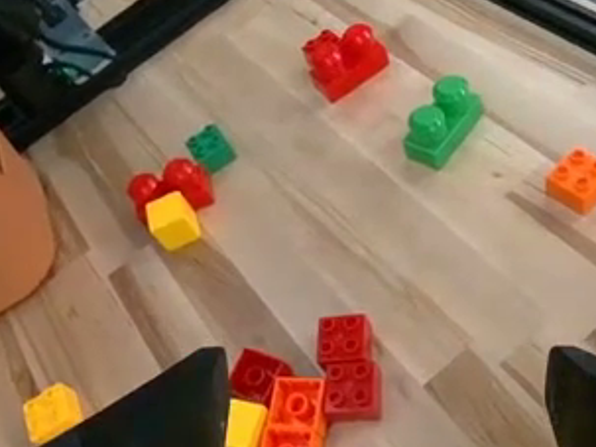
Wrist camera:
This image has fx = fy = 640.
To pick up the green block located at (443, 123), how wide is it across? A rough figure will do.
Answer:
4cm
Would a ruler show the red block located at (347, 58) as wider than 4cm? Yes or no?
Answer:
yes
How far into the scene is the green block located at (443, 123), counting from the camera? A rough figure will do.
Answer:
46cm
